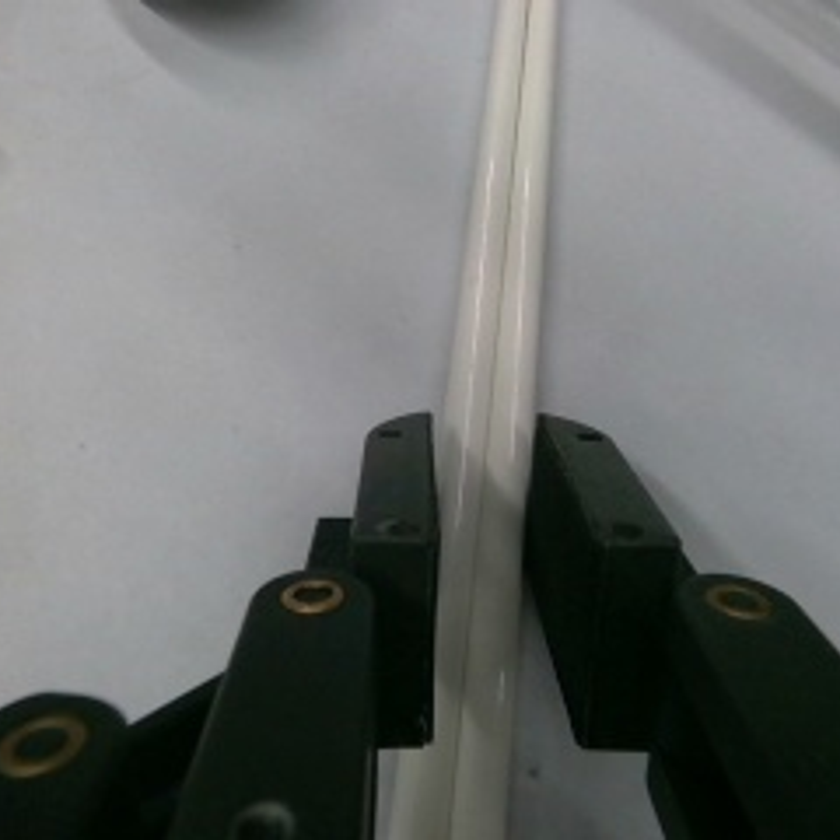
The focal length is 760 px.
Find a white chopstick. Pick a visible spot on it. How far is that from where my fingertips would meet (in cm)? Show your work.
Where the fingertips would meet: pixel (465, 464), depth ≈ 11.2 cm
White chopstick: pixel (449, 803), depth ≈ 8.3 cm
Ahead = object depth − fingertip depth = 8.3 − 11.2 = -2.9 cm
Right of the fingertips ≈ -0.4 cm
Down from the fingertips ≈ 3.5 cm
Distance = √(ahead² + right² + down²) = √((-2.9)² + (-0.4)² + 3.5²) = 4.6 cm
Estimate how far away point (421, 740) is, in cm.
7.3
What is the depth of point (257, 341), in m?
0.12
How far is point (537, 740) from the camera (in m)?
0.09
